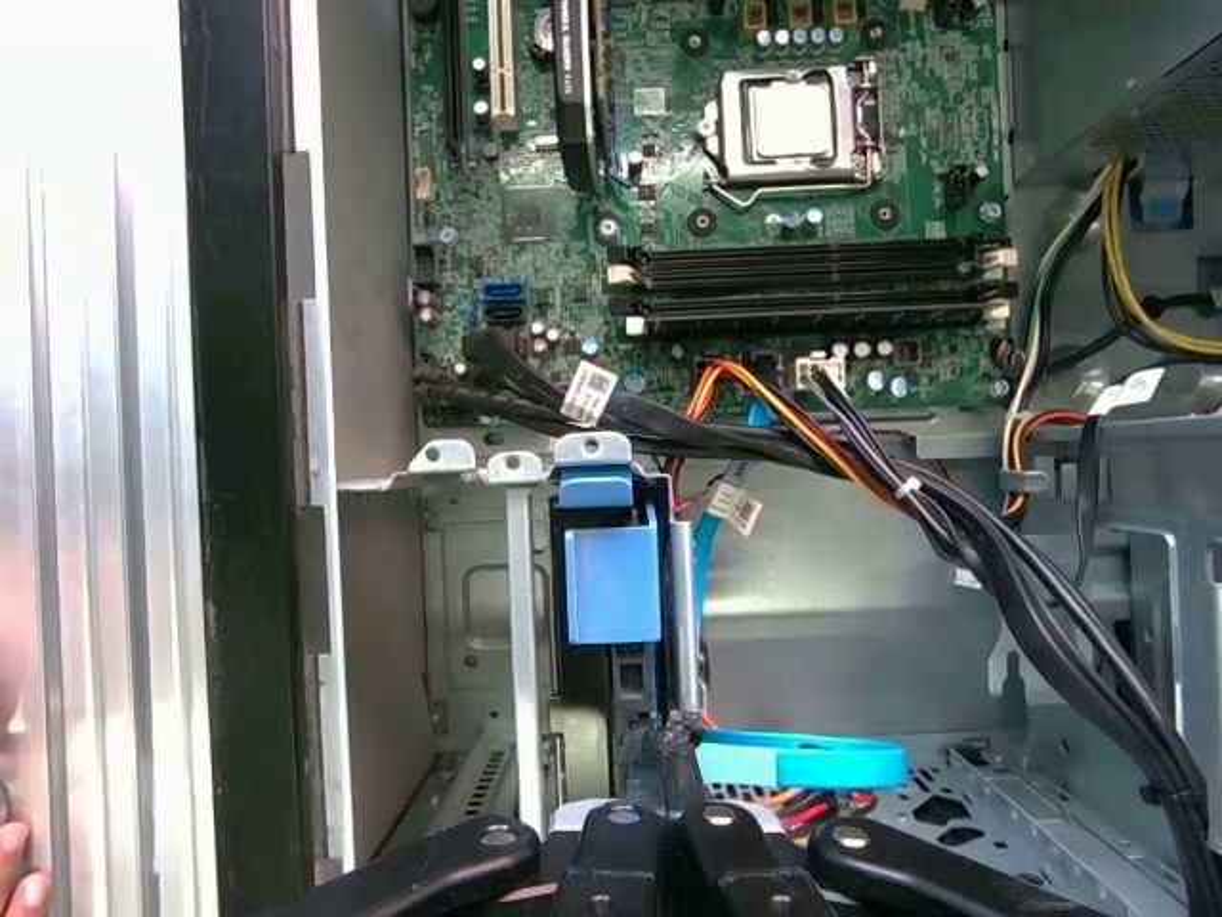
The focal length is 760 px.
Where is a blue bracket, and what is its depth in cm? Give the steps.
Pixel: (749, 759)
Endpoints: (801, 789), (804, 735)
Size in the image = sqrt((804 - 801)**2 + (789 - 735)**2) = 54 px
Actual size ~ 1.1 cm
Depth = focal length * actual size / size in the image = 760 * 1.1 / 54 = 15.5 cm
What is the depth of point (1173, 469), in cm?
22.2
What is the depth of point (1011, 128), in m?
0.32
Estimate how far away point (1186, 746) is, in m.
0.20
